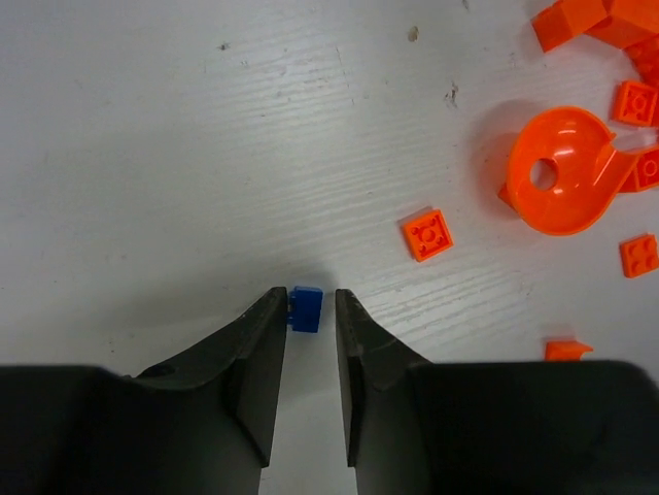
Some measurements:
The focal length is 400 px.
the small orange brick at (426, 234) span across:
1.7cm
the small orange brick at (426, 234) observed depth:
15.9cm
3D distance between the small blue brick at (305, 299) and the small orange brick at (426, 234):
5.4cm
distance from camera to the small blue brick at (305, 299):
15.0cm
